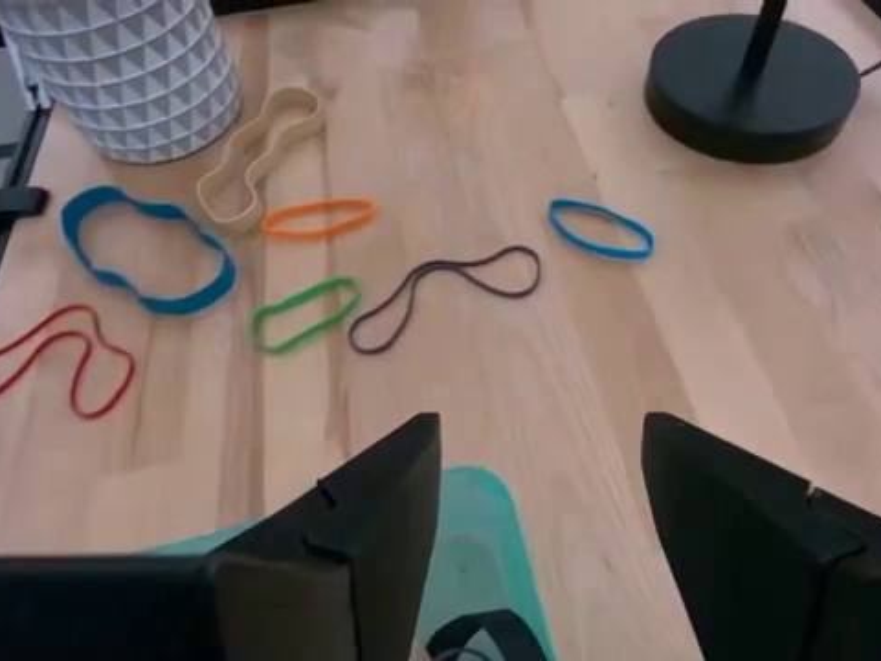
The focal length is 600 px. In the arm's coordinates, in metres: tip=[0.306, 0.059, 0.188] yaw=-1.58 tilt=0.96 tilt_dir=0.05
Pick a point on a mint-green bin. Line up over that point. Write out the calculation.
Mint-green bin: at (481, 579)
Where the gripper would land: (540, 613)
Offset right in the image ~ -0.027 m
Offset up in the image ~ 0.016 m
Image right, in the arm's axes = (cos(yaw), sin(yaw)) = (cos(-1.58), sin(-1.58)) = (-0.009, -1.000)
Image up, in the arm's axes = (-sin(yaw), cos(yaw)) = (1.000, -0.009)
Move = offset right * image right + offset up * image up = -0.027 * (-0.009, -1.000) + 0.016 * (1.000, -0.009) = (0.016, 0.027) m
Goal = tip + move = (0.306, 0.059) + (0.016, 0.027) = (0.322, 0.086) m
Distance to move = sqrt(0.016**2 + 0.027**2) = 0.031 m
Lined up before the move (within 0.02 m)? 0.031 >= 0.02, so no
